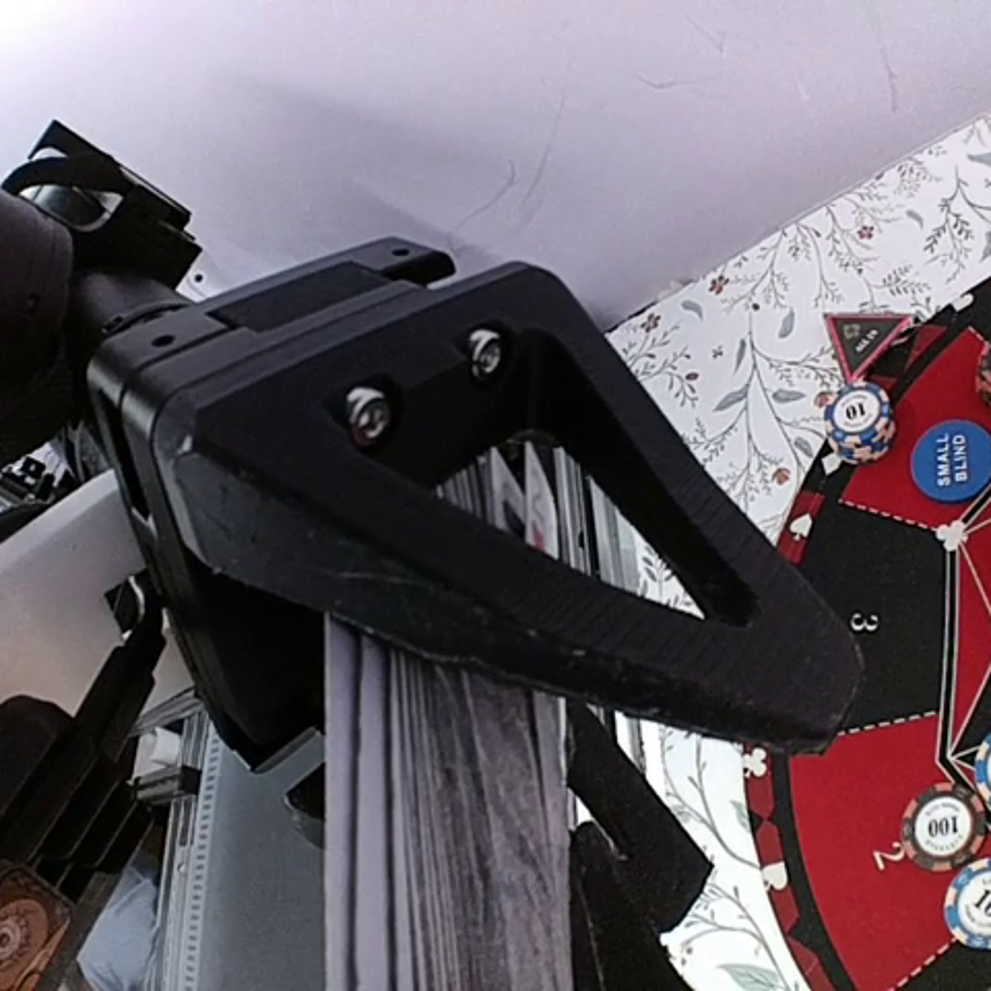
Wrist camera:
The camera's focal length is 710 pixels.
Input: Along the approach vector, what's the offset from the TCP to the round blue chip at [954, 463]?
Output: 9.0 inches
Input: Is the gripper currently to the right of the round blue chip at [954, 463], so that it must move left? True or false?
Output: False
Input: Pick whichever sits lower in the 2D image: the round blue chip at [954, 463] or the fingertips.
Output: The fingertips
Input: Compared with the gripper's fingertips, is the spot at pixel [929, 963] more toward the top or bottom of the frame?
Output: Bottom
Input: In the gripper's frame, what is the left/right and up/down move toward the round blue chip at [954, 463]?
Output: Right: 9.3 inches / down: 1.3 inches
